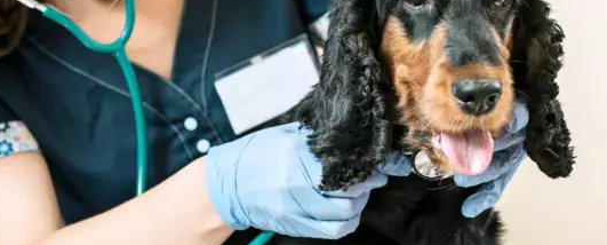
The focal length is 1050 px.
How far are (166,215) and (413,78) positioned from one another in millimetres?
335

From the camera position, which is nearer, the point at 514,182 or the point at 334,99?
the point at 334,99

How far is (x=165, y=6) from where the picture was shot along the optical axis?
1289 mm

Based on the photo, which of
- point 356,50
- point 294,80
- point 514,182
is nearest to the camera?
point 356,50

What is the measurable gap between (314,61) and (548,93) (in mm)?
399

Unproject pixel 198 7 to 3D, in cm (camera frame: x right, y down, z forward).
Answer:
(-13, -14, 128)

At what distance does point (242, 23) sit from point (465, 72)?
496 millimetres

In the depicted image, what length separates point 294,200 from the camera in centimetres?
100

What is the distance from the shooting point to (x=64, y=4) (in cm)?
129

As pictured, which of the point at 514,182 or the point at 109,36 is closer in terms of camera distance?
the point at 109,36

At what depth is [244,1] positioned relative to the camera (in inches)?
50.8

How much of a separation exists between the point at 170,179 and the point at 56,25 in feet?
0.92

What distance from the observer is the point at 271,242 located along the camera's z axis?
1098mm

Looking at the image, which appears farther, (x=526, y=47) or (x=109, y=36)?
(x=109, y=36)

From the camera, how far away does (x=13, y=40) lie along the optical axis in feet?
4.19

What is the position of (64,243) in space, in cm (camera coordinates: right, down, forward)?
(-27, 13, 116)

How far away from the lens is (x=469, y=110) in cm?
84

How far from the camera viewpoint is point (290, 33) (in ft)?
4.23

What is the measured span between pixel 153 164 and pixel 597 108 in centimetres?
71

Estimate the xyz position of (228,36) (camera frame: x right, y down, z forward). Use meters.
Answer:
(-0.09, -0.10, 1.27)

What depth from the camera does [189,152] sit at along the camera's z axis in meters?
1.26

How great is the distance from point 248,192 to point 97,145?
31 cm

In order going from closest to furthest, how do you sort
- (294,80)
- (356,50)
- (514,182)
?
1. (356,50)
2. (294,80)
3. (514,182)
